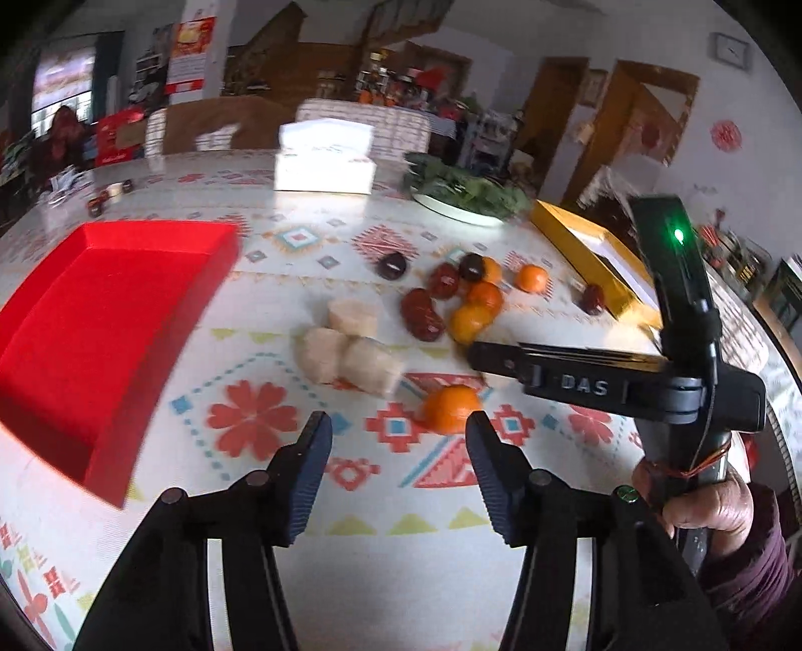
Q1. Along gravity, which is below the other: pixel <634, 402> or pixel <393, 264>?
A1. pixel <393, 264>

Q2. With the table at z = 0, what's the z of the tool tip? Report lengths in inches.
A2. 1.6

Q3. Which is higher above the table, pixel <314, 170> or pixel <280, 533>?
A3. pixel <280, 533>

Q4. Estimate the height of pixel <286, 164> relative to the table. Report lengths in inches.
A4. 1.7

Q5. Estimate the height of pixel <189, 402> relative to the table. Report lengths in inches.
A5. 0.0

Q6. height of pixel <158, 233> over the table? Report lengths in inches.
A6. 0.9

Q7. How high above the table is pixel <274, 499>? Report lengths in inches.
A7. 2.8

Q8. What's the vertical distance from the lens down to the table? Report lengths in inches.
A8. 6.1

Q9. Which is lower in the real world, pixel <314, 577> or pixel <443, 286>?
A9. pixel <314, 577>

